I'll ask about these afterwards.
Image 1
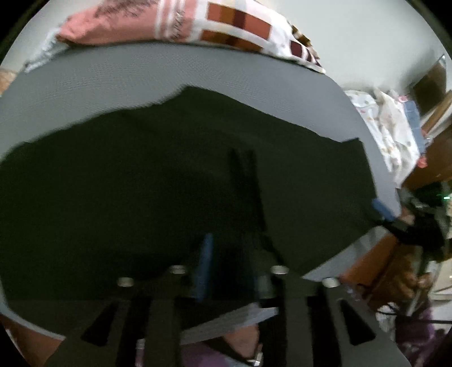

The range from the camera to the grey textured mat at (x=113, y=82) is 18 centimetres.
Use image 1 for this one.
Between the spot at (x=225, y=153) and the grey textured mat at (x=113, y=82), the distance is 21 centimetres.
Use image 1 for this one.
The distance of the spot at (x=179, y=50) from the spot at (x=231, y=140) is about 25 centimetres.
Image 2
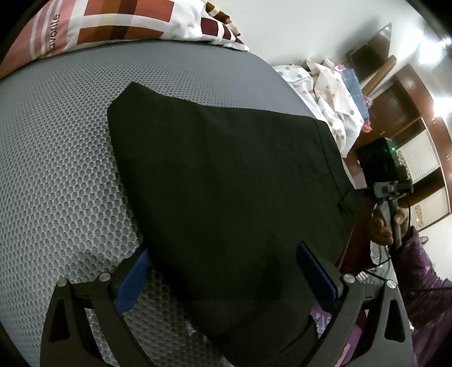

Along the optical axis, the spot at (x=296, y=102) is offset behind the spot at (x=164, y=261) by 33 centimetres.
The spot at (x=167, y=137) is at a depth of 12 centimetres.
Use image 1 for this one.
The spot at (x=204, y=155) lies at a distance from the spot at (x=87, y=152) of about 13 centimetres.
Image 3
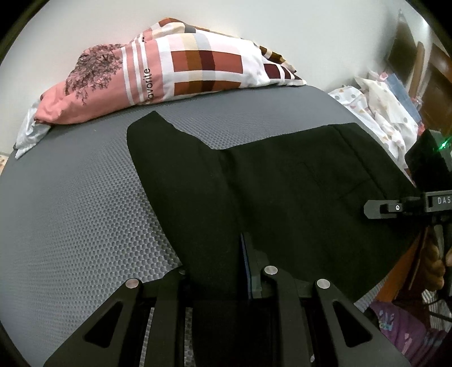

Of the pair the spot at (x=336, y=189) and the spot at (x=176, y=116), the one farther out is the spot at (x=176, y=116).
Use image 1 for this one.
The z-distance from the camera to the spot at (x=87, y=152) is 13 centimetres.
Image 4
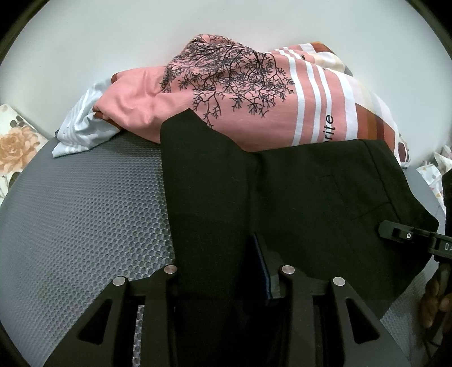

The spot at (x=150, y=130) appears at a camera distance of 18 centimetres.
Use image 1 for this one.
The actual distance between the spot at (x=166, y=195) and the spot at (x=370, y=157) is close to 49 centimetres.
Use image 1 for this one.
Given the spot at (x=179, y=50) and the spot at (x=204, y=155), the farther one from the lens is the spot at (x=179, y=50).
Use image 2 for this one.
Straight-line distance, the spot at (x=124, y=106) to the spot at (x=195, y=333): 19 centimetres.
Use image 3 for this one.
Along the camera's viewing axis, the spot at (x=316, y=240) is 15 centimetres out.
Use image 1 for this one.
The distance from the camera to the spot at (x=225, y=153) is 18 centimetres.
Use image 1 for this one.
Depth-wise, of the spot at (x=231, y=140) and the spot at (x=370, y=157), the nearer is the spot at (x=231, y=140).
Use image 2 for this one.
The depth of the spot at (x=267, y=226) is 13 centimetres.
